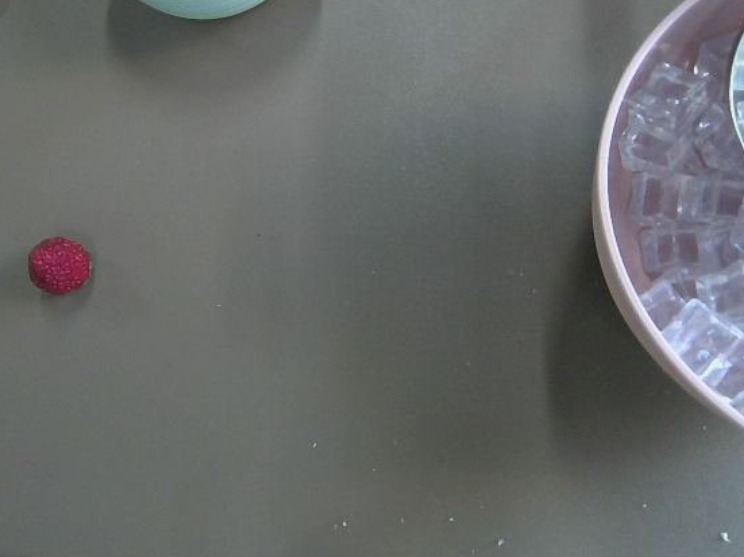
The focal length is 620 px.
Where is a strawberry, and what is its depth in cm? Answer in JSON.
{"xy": [60, 266], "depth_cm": 33.1}
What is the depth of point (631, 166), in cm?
28.4
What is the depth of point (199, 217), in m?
0.35
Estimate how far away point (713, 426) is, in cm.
28.8
